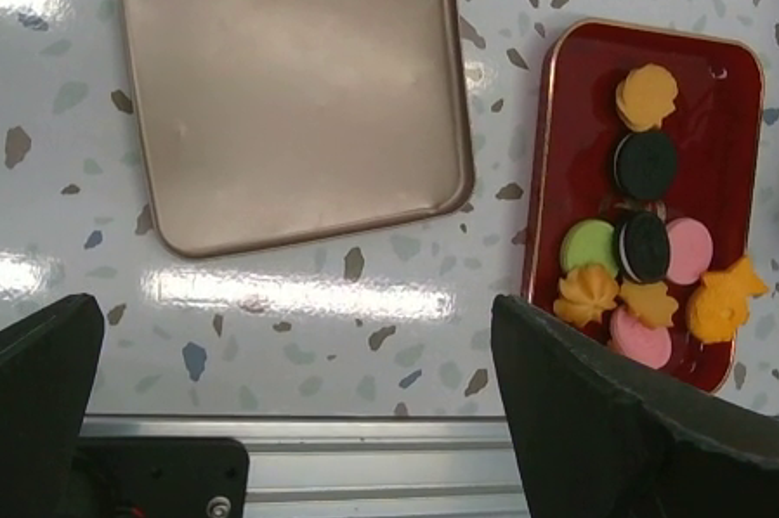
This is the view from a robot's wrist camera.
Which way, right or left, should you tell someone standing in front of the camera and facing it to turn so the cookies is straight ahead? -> left
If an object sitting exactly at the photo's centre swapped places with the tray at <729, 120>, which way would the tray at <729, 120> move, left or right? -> left
